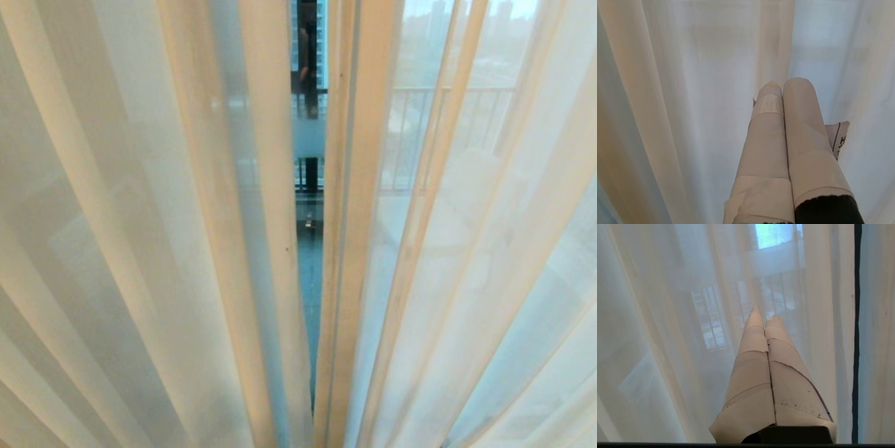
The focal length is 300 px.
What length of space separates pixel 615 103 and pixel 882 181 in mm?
555

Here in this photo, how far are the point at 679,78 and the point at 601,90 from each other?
0.121m

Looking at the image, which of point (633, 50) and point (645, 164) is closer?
point (633, 50)

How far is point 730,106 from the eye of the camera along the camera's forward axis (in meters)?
0.554

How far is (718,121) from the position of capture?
0.581 meters

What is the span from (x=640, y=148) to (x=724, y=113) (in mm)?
175

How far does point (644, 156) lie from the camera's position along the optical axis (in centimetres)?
60.0

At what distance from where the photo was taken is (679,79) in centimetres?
50.6

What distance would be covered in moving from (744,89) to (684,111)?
12.1 centimetres

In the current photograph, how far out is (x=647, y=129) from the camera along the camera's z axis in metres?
0.546

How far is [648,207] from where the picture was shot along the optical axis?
71.8cm

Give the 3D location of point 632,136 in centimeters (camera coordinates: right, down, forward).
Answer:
(-20.8, 4.4, 55.4)

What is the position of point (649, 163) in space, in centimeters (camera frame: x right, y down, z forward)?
(-19.7, 10.5, 61.7)

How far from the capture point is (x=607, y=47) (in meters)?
0.426

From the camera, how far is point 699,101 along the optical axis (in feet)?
1.789

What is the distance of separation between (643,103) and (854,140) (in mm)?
404

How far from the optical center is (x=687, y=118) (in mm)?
567

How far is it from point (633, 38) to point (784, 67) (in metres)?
0.231

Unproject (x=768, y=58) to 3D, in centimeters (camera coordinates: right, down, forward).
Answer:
(3.6, -8.6, 48.0)
